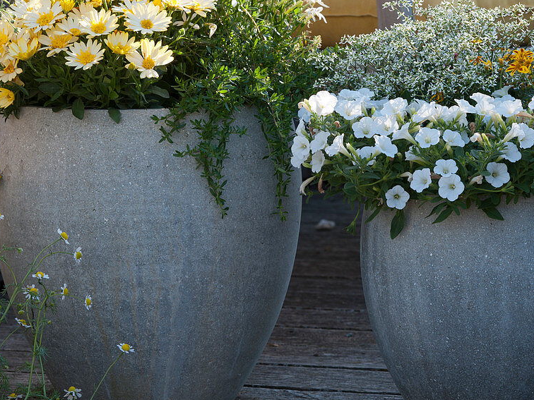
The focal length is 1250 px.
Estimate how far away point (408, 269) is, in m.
1.671
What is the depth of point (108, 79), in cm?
165.2
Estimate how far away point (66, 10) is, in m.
1.648
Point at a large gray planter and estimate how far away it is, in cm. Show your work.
Position in the image: (147, 257)
Opposite edges: (37, 108), (240, 387)
Span in pixels = sqrt((240 - 37)^2 + (387 - 108)^2) = 345 px
Actual span: about 47.2 cm
Depth = focal length * actual span / span in pixels = 1250 * 47.2 / 345 = 171.0 cm
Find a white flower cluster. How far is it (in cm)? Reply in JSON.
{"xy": [458, 140], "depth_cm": 160.4}
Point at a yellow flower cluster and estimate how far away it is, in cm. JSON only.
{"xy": [88, 12], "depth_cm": 163.8}
